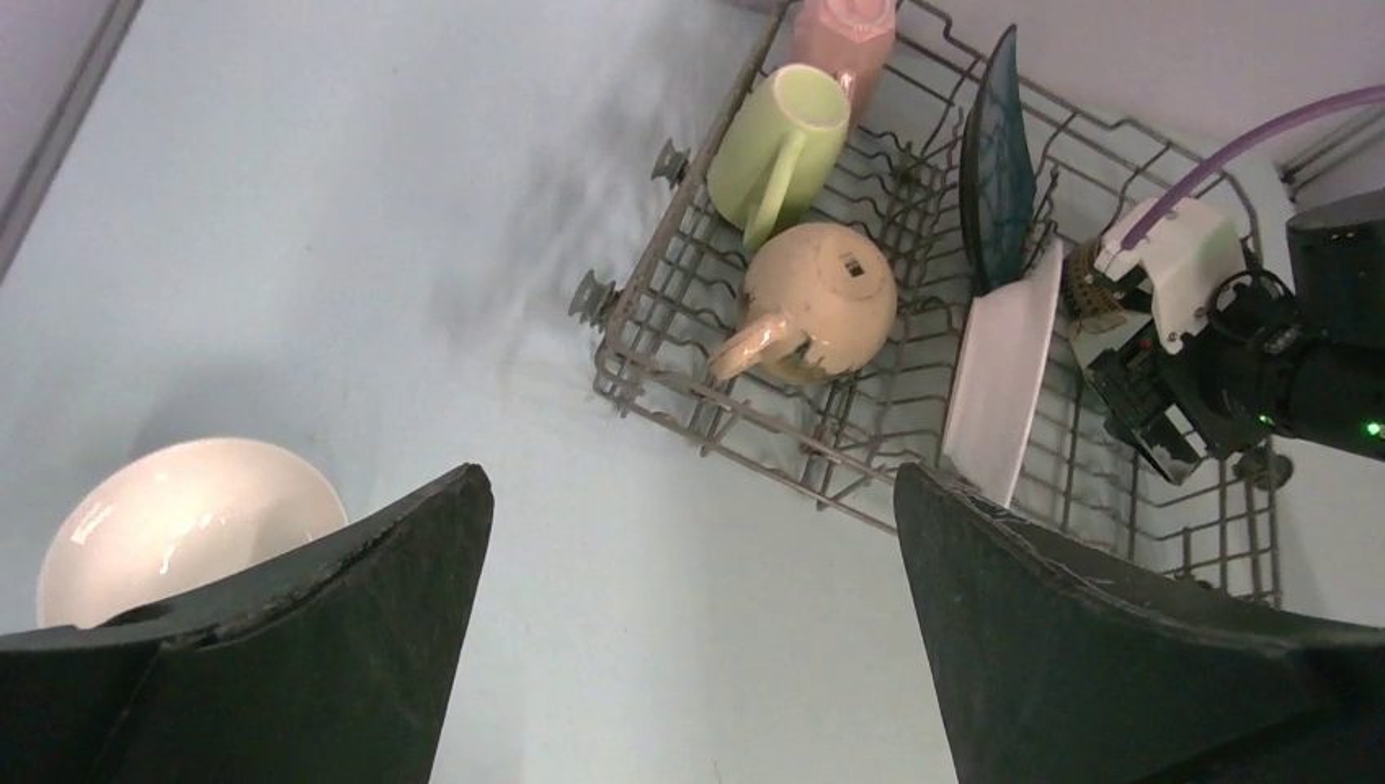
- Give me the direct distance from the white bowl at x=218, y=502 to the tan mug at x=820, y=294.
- About 34.0 cm
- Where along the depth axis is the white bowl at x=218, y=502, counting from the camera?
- About 34.3 cm
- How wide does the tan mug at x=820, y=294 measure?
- About 9.3 cm
